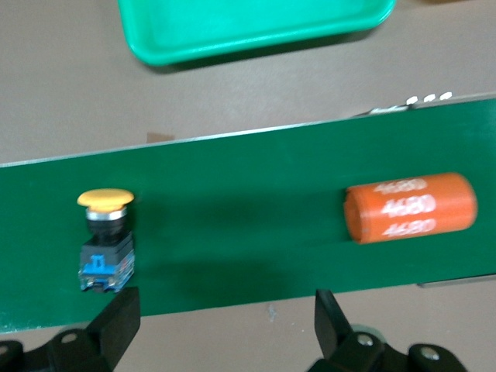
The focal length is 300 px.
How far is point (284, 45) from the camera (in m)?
0.299
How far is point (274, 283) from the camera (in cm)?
25.8
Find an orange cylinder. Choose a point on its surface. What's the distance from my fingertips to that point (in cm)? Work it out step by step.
Where the fingertips would meet: pixel (230, 296), depth ≈ 16.4 cm
Orange cylinder: pixel (422, 205), depth ≈ 21.9 cm
Ahead = object depth - fingertip depth = 21.9 - 16.4 = 5.5 cm
Right of the fingertips ≈ 13.8 cm
Down from the fingertips ≈ -4.6 cm
Distance = √(ahead² + right² + down²) = √(5.5² + 13.8² + (-4.6)²) = 15.6 cm
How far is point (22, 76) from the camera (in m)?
0.305
